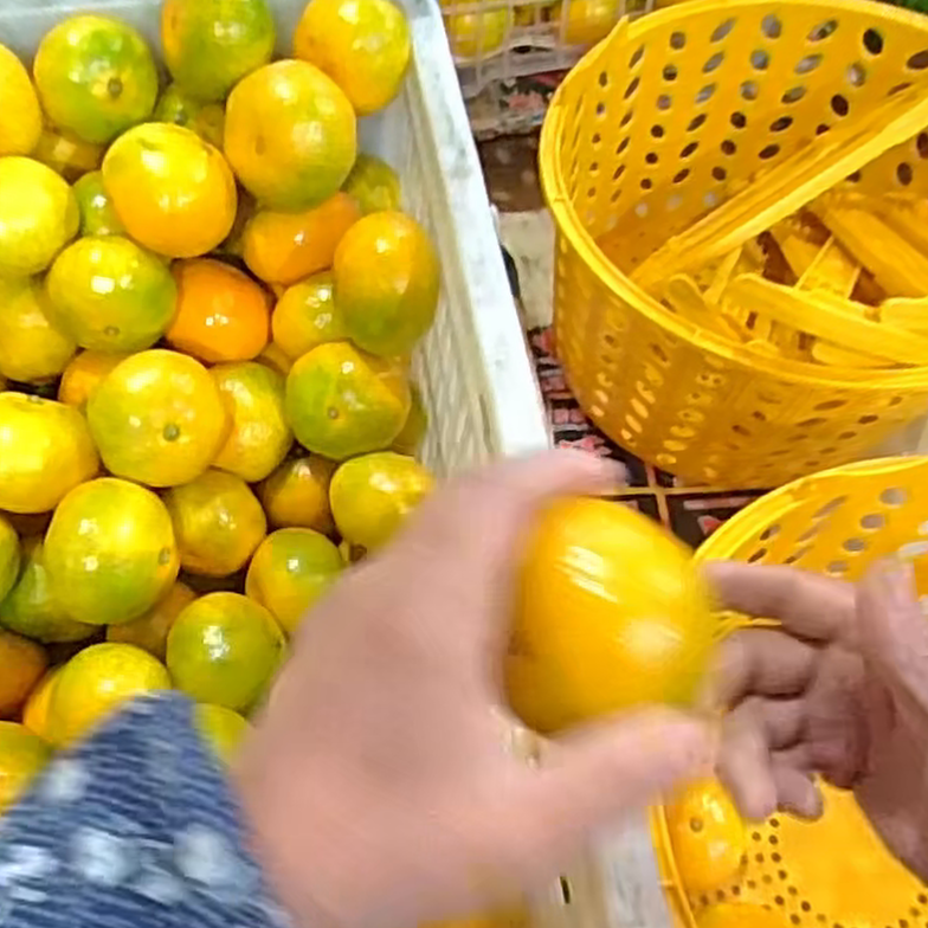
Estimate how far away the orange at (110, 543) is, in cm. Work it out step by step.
Opposite edges: (110, 477), (110, 625)
Physical size ≈ 7.1 cm
Size in pixels = 625 - 477 = 148 px
Focal length ≈ 890 px
Depth = focal length × physical size / size in pixels = 890 × 7.1 / 148 = 42.7 cm
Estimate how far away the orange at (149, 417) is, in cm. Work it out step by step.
Opposite edges: (86, 417), (229, 417)
Physical size ≈ 7.2 cm
Size in pixels = 229 - 86 = 143 px
Depth = focal length × physical size / size in pixels = 890 × 7.2 / 143 = 44.8 cm
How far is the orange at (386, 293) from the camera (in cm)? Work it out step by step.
Opposite edges: (386, 211), (386, 358)
Physical size ≈ 7.3 cm
Size in pixels = 358 - 211 = 147 px
Depth = focal length × physical size / size in pixels = 890 × 7.3 / 147 = 44.2 cm
